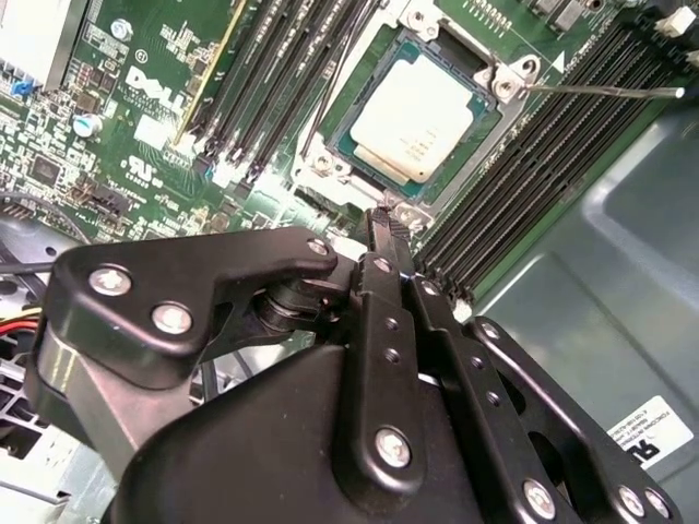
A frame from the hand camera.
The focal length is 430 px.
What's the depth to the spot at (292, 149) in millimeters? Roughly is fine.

Estimated at 198mm.

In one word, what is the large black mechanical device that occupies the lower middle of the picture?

Gripper

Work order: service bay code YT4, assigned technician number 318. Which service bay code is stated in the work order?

The service bay code stated in the work order is YT4.

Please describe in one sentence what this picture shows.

A black robotic gripper is positioned over a green computer motherboard inside a metal case, near a processor seated in its open socket.

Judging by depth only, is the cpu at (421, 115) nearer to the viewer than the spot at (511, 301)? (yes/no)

Yes.

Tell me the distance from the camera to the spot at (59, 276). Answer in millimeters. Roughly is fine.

Around 67mm.

